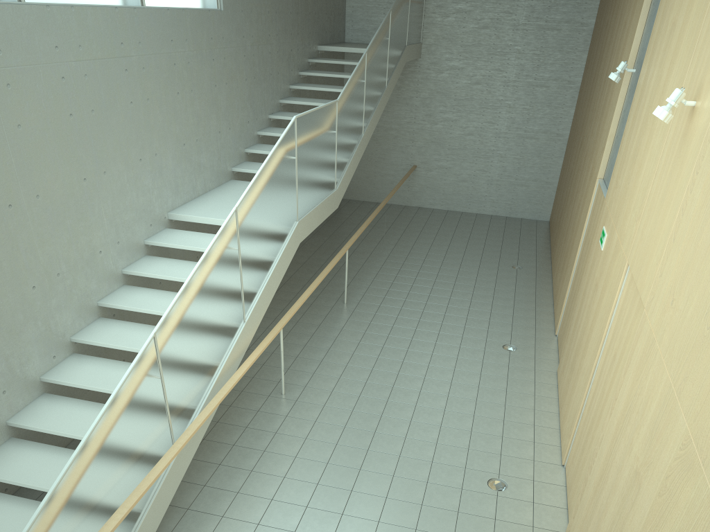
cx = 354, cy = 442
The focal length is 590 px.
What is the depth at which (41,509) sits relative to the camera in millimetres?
3210

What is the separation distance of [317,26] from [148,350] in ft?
29.8

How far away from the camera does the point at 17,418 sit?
16.2ft

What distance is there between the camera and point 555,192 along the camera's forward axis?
1245 centimetres

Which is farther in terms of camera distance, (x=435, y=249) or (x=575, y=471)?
(x=435, y=249)

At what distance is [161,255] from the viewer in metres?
6.73

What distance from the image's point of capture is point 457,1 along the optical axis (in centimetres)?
1103

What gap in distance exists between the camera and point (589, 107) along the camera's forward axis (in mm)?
9090

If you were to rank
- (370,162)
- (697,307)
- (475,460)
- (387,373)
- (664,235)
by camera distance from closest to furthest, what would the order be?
(697,307) → (664,235) → (475,460) → (387,373) → (370,162)

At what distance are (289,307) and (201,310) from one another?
4068 mm

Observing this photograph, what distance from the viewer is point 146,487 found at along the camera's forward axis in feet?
13.1

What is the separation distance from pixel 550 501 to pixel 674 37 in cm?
373

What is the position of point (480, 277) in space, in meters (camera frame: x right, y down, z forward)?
(2.11, -2.76, 9.87)

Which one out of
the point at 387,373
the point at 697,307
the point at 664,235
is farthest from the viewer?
the point at 387,373

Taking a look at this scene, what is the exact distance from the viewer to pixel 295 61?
31.2ft

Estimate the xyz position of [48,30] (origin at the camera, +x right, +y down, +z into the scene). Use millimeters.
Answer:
(-2397, -3223, 4603)

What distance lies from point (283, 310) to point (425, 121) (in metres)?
6.64

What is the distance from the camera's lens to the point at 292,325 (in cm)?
809

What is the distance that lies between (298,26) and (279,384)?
257 inches

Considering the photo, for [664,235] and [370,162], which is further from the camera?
[370,162]

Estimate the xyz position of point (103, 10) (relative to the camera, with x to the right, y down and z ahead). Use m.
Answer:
(-2.20, -3.78, 5.15)

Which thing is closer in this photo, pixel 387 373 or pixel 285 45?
pixel 387 373

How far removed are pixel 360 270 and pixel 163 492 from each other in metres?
6.51
